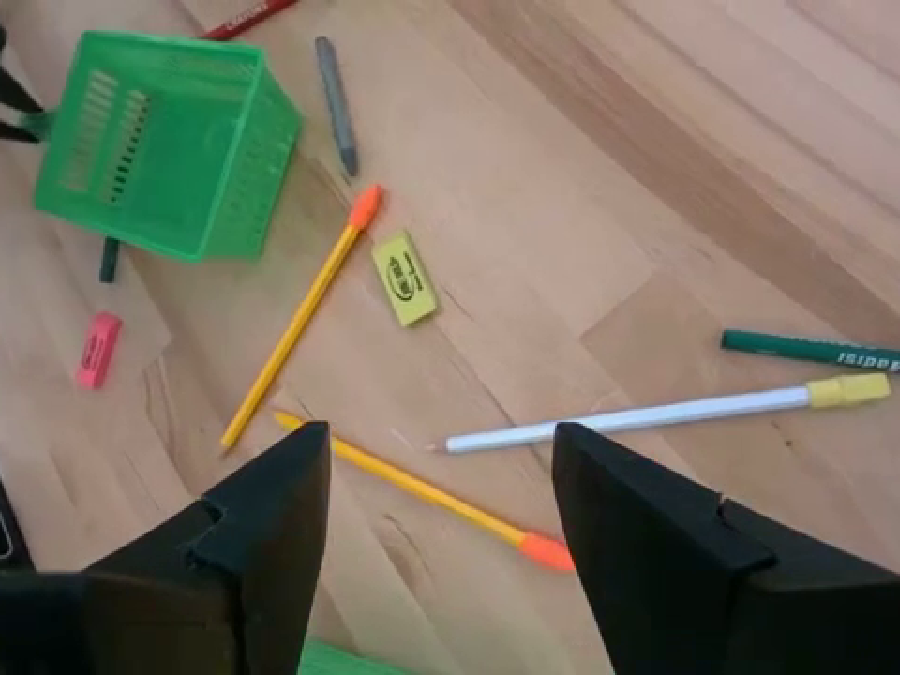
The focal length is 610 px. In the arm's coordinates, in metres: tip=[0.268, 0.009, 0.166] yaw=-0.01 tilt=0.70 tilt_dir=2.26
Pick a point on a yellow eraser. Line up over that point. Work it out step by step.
Yellow eraser: pixel (398, 261)
Where the gripper would land: (608, 442)
Gap right in the picture ≈ -0.096 m
Gap up in the picture ≈ 0.090 m
Picture right, in the arm's axes = (cos(yaw), sin(yaw)) = (cos(-0.01), sin(-0.01)) = (1.000, -0.010)
Picture up, in the arm's axes = (-sin(yaw), cos(yaw)) = (0.010, 1.000)
Move = gap right × picture right + gap up × picture up = -0.096 × (1.000, -0.010) + 0.090 × (0.010, 1.000) = (-0.095, 0.091) m
Target = tip + move = (0.268, 0.009) + (-0.095, 0.091) = (0.173, 0.100) m
Distance to move = √((-0.095)² + 0.091²) = 0.132 m
Lined up before the move (within 0.02 m)? 0.132 ≥ 0.02, so no
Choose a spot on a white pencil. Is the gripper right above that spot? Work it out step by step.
White pencil: pixel (848, 390)
Where the gripper would land: (608, 442)
Gap right in the picture ≈ 0.087 m
Gap up in the picture ≈ 0.019 m
Picture right, in the arm's axes = (cos(yaw), sin(yaw)) = (cos(-0.01), sin(-0.01)) = (1.000, -0.010)
Picture up, in the arm's axes = (-sin(yaw), cos(yaw)) = (0.010, 1.000)
Move = gap right × picture right + gap up × picture up = 0.087 × (1.000, -0.010) + 0.019 × (0.010, 1.000) = (0.087, 0.018) m
Target = tip + move = (0.268, 0.009) + (0.087, 0.018) = (0.355, 0.027) m
Distance to move = √(0.087² + 0.018²) = 0.089 m
Lined up (within 0.02 m)? 0.089 ≥ 0.02, so no
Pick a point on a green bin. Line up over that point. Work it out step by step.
Green bin: pixel (177, 119)
Where the gripper would land: (608, 442)
Gap right in the picture ≈ -0.257 m
Gap up in the picture ≈ 0.207 m
Picture right, in the arm's axes = (cos(yaw), sin(yaw)) = (cos(-0.01), sin(-0.01)) = (1.000, -0.010)
Picture up, in the arm's axes = (-sin(yaw), cos(yaw)) = (0.010, 1.000)
Move = gap right × picture right + gap up × picture up = -0.257 × (1.000, -0.010) + 0.207 × (0.010, 1.000) = (-0.255, 0.210) m
Target = tip + move = (0.268, 0.009) + (-0.255, 0.210) = (0.013, 0.219) m
Distance to move = √((-0.255)² + 0.210²) = 0.330 m
Lined up before the move (within 0.02 m)? 0.330 ≥ 0.02, so no
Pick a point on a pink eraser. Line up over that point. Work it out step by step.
Pink eraser: pixel (105, 321)
Where the gripper would land: (608, 442)
Gap right in the picture ≈ -0.314 m
Gap up in the picture ≈ 0.077 m
Picture right, in the arm's axes = (cos(yaw), sin(yaw)) = (cos(-0.01), sin(-0.01)) = (1.000, -0.010)
Picture up, in the arm's axes = (-sin(yaw), cos(yaw)) = (0.010, 1.000)
Move = gap right × picture right + gap up × picture up = -0.314 × (1.000, -0.010) + 0.077 × (0.010, 1.000) = (-0.313, 0.080) m
Target = tip + move = (0.268, 0.009) + (-0.313, 0.080) = (-0.045, 0.089) m
Distance to move = √((-0.313)² + 0.080²) = 0.323 m
Lined up before the move (within 0.02 m)? 0.323 ≥ 0.02, so no
